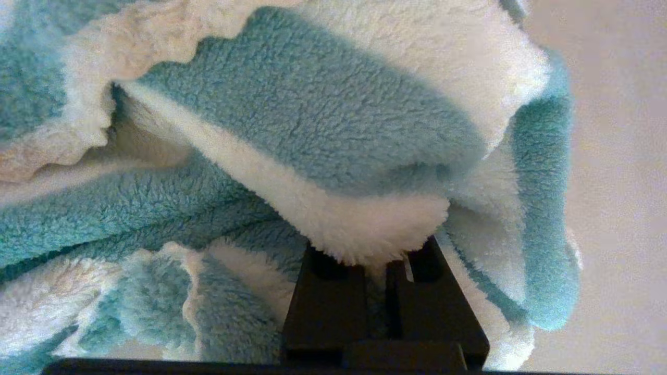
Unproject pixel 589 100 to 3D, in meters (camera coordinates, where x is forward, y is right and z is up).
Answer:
(0.177, 0.134, 0.048)

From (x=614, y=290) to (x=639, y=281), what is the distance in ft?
0.055

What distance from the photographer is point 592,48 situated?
0.177m

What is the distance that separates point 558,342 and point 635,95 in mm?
139

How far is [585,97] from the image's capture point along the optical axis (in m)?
0.176

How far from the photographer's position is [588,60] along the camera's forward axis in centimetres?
17.7

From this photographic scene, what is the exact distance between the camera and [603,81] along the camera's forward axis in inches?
7.04

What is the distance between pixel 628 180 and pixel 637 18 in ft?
0.288

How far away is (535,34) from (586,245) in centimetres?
11.2

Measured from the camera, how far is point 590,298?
0.581 ft

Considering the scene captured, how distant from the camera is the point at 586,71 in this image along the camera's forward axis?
176 millimetres

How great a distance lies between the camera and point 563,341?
0.173 metres

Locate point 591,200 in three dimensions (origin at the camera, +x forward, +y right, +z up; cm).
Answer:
(17.7, 13.5, -0.5)

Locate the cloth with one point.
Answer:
(313,125)

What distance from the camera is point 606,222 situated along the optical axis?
17.9cm
